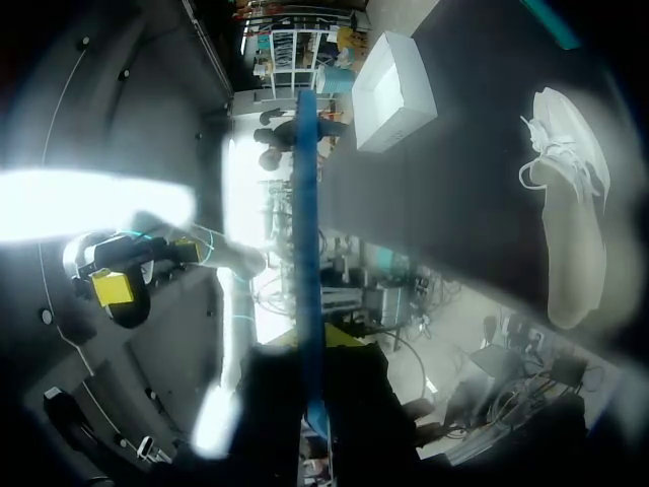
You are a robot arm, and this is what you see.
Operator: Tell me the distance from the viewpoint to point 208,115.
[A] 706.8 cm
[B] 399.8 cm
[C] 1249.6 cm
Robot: [B] 399.8 cm
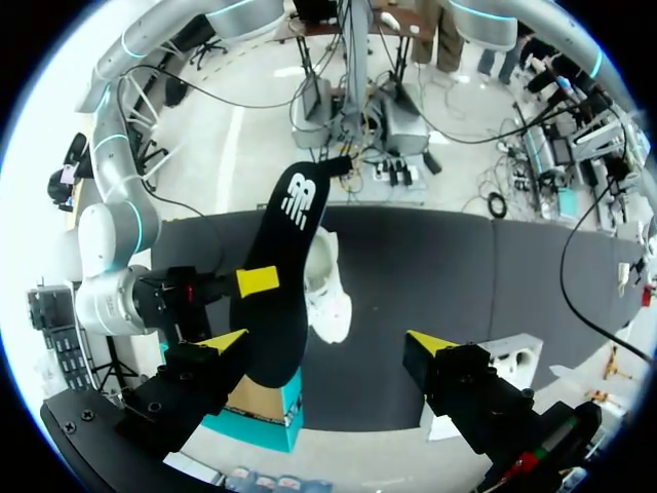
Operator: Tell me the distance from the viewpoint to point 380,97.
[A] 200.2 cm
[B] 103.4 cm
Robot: [B] 103.4 cm
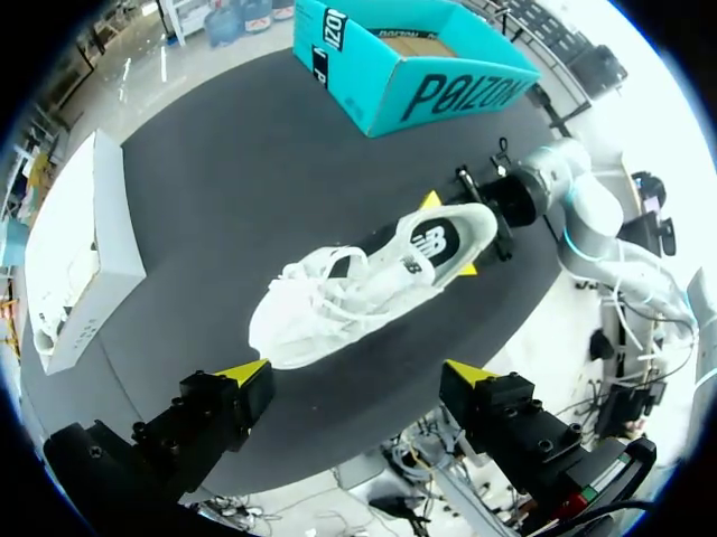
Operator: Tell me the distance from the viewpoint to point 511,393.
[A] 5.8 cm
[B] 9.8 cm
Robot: [A] 5.8 cm
